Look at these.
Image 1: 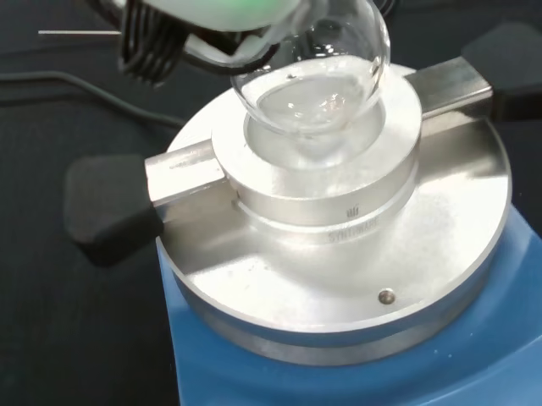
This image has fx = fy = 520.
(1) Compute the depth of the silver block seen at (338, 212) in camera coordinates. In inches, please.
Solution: 7.0 inches.
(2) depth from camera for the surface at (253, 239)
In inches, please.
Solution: 7.6 inches.
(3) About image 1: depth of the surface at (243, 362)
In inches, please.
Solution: 7.9 inches.
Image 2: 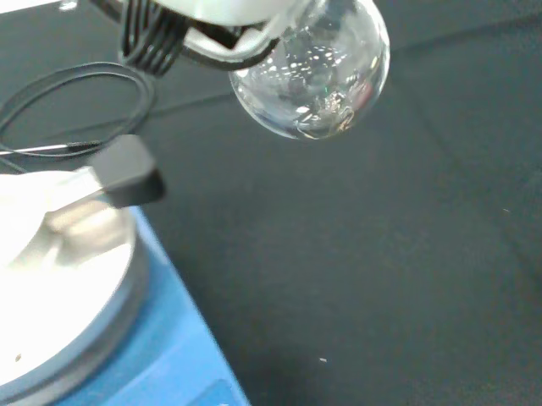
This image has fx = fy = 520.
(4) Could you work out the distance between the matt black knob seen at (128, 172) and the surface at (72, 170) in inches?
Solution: 8.8 inches.
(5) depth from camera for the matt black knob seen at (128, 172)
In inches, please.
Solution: 10.2 inches.
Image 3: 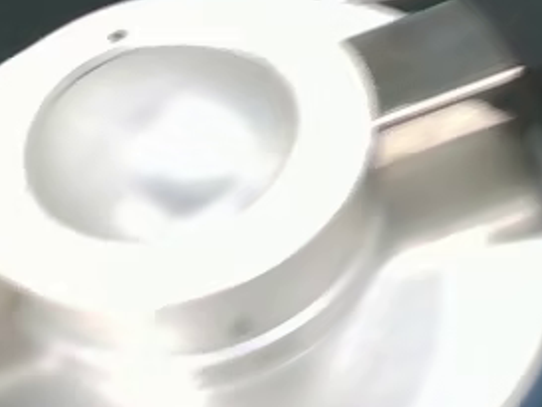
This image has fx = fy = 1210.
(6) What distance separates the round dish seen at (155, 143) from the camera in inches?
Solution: 8.9 inches.
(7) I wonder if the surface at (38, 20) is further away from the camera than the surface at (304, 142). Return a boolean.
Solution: True
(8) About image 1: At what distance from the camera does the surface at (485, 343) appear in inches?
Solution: 7.6 inches.
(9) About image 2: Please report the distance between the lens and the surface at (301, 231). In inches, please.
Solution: 14.9 inches.
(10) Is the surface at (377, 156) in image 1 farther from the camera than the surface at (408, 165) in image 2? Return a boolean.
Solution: False
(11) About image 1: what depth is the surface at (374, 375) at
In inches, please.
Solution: 7.6 inches.
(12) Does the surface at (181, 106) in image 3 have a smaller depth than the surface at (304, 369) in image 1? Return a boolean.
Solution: False
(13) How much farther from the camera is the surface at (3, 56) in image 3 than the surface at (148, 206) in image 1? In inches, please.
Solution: 8.9 inches.
